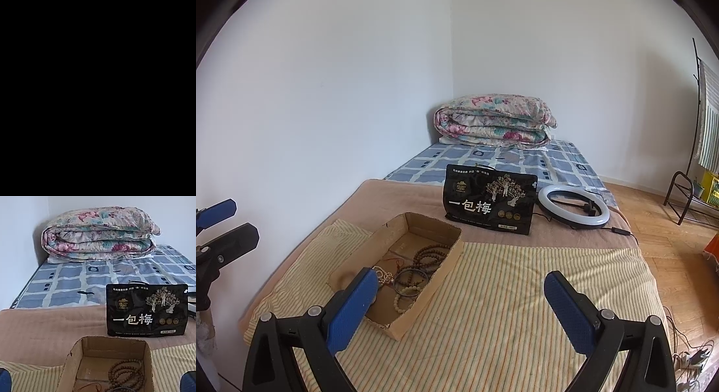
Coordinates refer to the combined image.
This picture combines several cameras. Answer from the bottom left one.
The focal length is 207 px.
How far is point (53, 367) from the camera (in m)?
0.485
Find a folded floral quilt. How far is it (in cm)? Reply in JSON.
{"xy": [100, 234], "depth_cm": 120.5}
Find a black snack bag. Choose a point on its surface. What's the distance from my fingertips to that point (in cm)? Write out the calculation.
Where the fingertips would meet: pixel (93, 366), depth ≈ 13.1 cm
Black snack bag: pixel (146, 310), depth ≈ 56.3 cm
Forward = object depth - fingertip depth = 56.3 - 13.1 = 43.2 cm
Right of the fingertips ≈ 14.6 cm
Down from the fingertips ≈ -4.0 cm
Distance = √(forward² + right² + down²) = √(43.2² + 14.6² + (-4.0)²) = 45.8 cm
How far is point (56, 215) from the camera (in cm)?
156.1
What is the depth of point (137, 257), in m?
1.286
